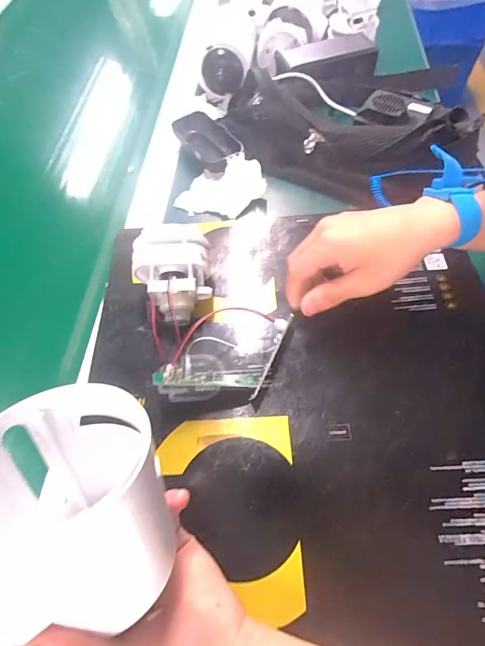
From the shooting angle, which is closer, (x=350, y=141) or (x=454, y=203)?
(x=454, y=203)

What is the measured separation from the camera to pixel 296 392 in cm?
31.7

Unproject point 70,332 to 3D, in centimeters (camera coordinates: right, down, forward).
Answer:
(-57.8, 3.2, 125.3)

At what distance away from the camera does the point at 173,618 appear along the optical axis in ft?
0.638

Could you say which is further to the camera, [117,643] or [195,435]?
[195,435]

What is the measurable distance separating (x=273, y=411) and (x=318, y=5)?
27.95 inches

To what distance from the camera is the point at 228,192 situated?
1.432 ft

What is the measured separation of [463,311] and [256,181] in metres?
0.258

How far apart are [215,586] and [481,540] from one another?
18.3 cm

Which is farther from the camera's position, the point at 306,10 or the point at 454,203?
the point at 306,10

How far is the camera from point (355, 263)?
0.289 metres

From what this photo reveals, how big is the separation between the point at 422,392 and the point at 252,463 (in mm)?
153

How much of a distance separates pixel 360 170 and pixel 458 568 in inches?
14.69

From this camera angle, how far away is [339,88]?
505mm

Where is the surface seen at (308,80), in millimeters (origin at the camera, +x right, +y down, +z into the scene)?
(85, -312, 479)

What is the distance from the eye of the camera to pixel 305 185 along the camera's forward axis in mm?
446

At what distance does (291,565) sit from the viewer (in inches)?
10.05

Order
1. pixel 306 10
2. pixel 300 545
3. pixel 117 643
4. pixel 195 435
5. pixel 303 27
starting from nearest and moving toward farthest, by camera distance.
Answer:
pixel 117 643 → pixel 300 545 → pixel 195 435 → pixel 303 27 → pixel 306 10

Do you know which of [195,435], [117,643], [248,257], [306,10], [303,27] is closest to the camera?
[117,643]

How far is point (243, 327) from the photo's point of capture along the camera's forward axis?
34.9 cm

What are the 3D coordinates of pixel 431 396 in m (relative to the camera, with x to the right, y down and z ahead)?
(0.157, 0.061, 0.310)

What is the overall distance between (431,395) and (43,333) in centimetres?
117.9

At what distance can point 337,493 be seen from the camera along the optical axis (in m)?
0.275
